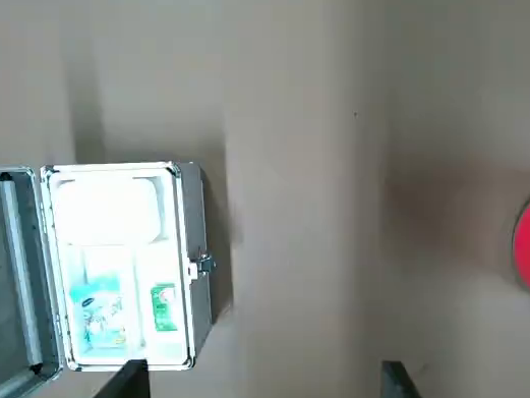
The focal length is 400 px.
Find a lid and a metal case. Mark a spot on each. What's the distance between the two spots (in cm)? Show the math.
Lid: at (9, 347), depth ≈ 44.1 cm
Metal case: at (35, 243), depth ≈ 45.5 cm
Difference in the image plane ≈ 11.9 cm
Depth difference = 45.5 - 44.1 = 1.4 cm
Distance = √(difference in the image plane² + depth difference²) = √(11.9² + 1.4²) = 12.0 cm
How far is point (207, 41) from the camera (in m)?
0.527
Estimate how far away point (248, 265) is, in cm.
58.2
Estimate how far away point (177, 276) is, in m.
0.464
